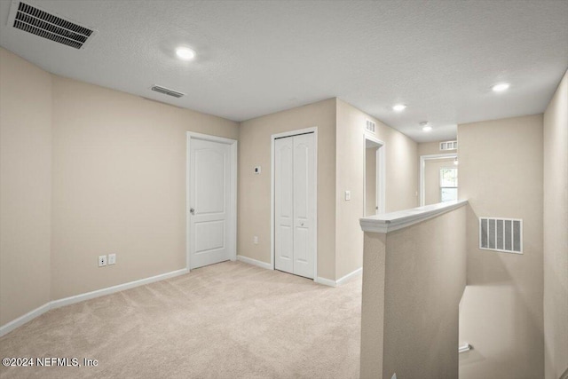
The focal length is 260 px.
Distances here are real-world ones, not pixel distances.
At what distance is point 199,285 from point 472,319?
4.82 metres

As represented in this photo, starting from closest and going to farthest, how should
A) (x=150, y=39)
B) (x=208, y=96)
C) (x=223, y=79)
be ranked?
(x=150, y=39), (x=223, y=79), (x=208, y=96)

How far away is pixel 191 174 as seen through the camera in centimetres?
420

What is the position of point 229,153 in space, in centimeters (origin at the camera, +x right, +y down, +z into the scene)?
(-100, -65, 482)

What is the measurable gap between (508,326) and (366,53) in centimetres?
501

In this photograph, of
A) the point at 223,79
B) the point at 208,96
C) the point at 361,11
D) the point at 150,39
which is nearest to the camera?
the point at 361,11

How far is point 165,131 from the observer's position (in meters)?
3.82

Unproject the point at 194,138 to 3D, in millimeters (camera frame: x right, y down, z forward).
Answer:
(-1440, -817, 4230)

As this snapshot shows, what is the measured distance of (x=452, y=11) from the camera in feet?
6.01

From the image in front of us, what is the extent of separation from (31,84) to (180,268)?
2.80 meters

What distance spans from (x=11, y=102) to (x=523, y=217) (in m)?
6.87

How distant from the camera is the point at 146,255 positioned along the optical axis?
3.60 meters

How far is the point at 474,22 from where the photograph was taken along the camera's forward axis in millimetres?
1945

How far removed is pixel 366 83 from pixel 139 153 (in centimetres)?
306

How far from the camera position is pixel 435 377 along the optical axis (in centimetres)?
241

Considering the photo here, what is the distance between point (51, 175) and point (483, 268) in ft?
21.3

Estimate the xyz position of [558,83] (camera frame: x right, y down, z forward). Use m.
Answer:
(3.15, -1.21, 3.00)

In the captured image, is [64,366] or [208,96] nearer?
[64,366]

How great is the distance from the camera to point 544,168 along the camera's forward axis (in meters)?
4.06

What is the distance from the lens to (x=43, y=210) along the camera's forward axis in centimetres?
274

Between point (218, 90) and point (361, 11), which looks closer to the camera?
point (361, 11)

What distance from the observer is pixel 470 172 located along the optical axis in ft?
15.8
